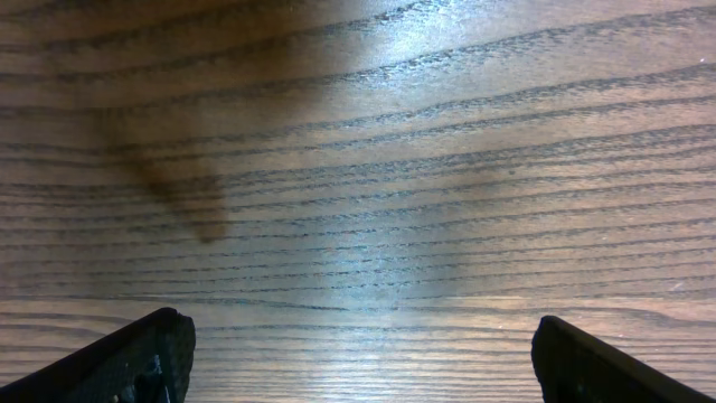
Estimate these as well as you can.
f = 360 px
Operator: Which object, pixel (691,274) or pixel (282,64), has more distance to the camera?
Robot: Pixel (691,274).
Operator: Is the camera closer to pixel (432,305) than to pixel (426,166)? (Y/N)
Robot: N.
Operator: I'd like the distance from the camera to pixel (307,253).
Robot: 11.8cm.
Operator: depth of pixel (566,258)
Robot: 13.0cm.
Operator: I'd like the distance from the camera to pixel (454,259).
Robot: 12.5cm.
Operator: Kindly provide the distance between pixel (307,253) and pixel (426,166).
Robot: 4.7cm.
